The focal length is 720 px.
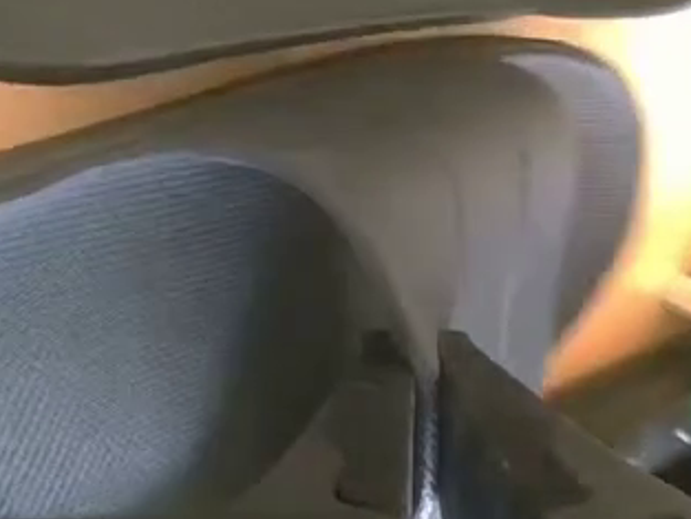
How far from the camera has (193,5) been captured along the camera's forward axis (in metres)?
0.131

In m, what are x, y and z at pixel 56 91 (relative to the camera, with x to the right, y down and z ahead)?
(-0.056, -0.032, 0.139)

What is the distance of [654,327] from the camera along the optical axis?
23.1 centimetres

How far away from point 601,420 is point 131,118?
15.3 cm

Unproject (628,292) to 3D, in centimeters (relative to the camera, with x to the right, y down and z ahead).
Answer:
(8.8, 1.0, 22.2)

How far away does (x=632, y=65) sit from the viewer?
0.628ft

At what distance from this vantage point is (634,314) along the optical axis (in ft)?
0.742

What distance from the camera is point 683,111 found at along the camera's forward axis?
204mm

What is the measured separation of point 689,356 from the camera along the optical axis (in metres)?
0.223

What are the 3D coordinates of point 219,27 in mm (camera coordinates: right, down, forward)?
(-23, -43, 134)

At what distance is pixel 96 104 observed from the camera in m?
0.141

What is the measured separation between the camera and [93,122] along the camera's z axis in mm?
141

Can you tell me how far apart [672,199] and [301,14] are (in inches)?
5.33

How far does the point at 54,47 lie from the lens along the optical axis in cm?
12.3
